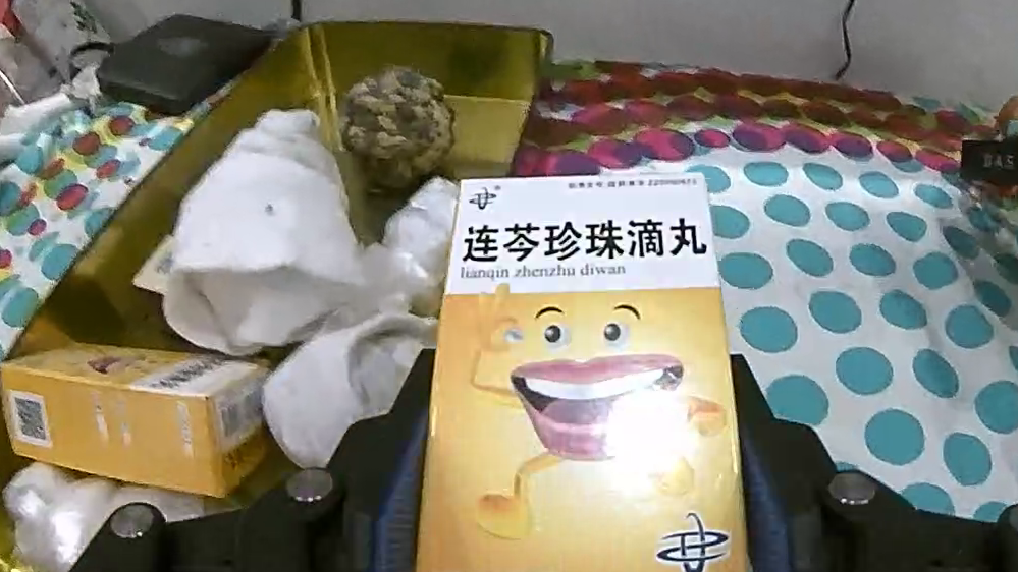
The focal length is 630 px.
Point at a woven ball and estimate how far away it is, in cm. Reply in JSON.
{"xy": [395, 113], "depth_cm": 26.9}
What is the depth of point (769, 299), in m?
0.256
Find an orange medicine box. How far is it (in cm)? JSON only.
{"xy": [582, 494], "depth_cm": 9.0}
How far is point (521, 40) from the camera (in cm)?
33.3
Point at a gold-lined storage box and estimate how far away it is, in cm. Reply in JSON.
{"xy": [486, 66], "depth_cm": 34.8}
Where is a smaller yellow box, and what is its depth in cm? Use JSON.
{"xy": [112, 411], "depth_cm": 12.3}
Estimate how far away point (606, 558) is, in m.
0.083
